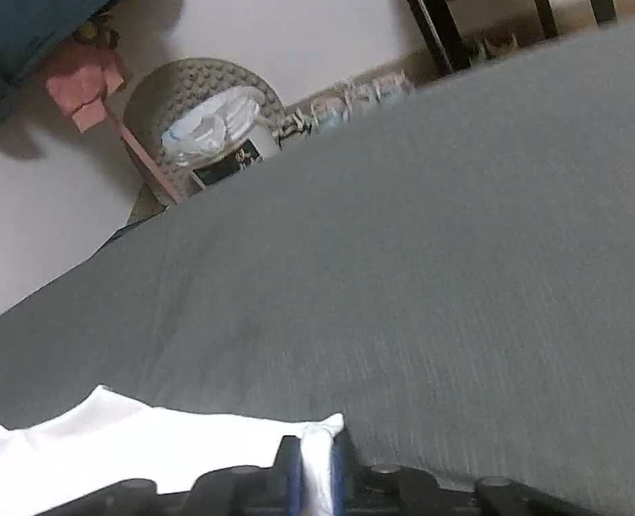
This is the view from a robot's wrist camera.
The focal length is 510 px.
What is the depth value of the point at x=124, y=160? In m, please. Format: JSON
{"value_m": 1.556}

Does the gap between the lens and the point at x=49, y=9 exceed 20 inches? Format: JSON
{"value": true}

